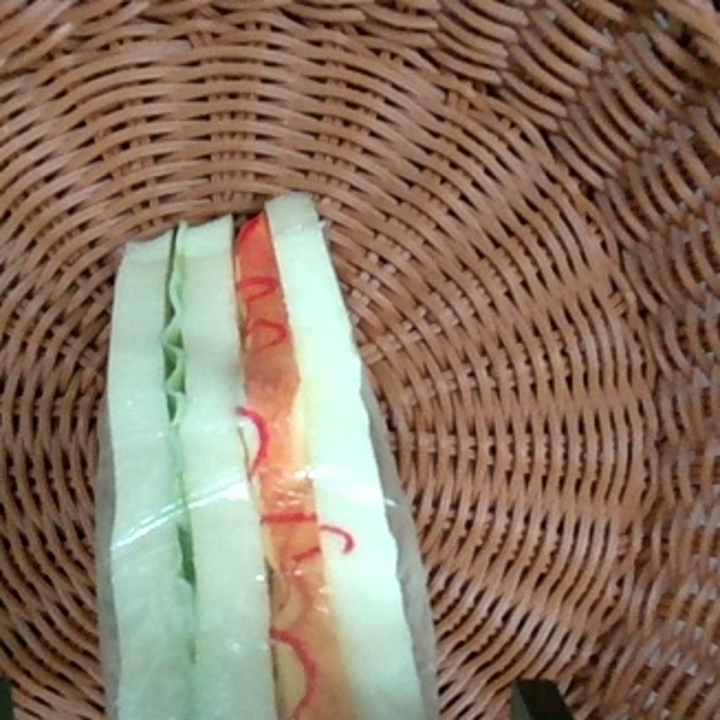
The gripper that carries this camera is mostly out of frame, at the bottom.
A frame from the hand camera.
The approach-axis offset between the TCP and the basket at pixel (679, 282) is fifty-nine millimetres.
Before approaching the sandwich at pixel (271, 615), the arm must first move two millimetres to the right and twenty-five millimetres up.
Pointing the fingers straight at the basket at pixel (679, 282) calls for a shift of ninety-eight millimetres to the right and seventy-nine millimetres up.
